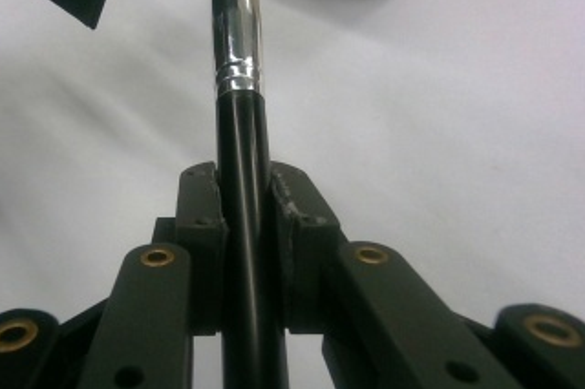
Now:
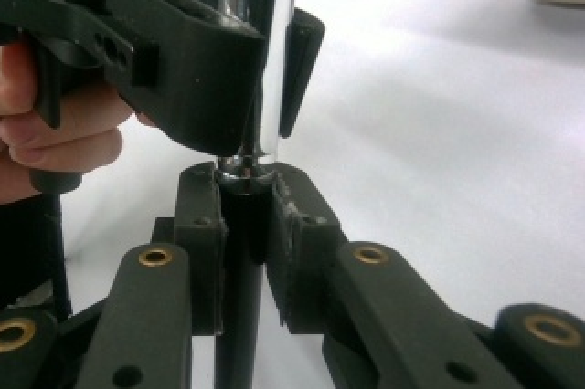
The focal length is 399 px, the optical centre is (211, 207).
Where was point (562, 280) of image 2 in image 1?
[296, 156]
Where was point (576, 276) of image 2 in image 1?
[304, 153]
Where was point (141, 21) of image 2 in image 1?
moved
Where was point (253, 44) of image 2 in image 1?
moved
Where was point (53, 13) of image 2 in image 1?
moved
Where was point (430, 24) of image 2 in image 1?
out of view
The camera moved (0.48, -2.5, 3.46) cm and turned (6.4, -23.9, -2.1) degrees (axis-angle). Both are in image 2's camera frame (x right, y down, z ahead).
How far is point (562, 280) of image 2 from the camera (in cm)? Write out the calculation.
Match in image 1: (296, 156)
Lens distortion: small
Corrected for the turn = (296, 156) rotated by (-6.4, 23.9, 2.1) degrees = (500, 203)
Disparity in y = 203 − 280 = -77 px
Pixels from centre = 203 − 207 = -4 px
Depth = (focal length × move down − pixels from centre × move ahead) / disparity = (399 × (-2.5) − (-4) × 3.46) / (-77) = (-997.5 − (-13.84)) / (-77) = -983.66 / (-77) = 12.8 cm
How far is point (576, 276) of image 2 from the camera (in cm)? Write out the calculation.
Match in image 1: (304, 153)
Lens distortion: small
Corrected for the turn = (304, 153) rotated by (-6.4, 23.9, 2.1) degrees = (512, 199)
Disparity in y = 199 − 276 = -77 px
Pixels from centre = 199 − 207 = -8 px
Depth = (focal length × move down − pixels from centre × move ahead) / disparity = (399 × (-2.5) − (-8) × 3.46) / (-77) = (-997.5 − (-27.68)) / (-77) = -969.82 / (-77) = 12.6 cm
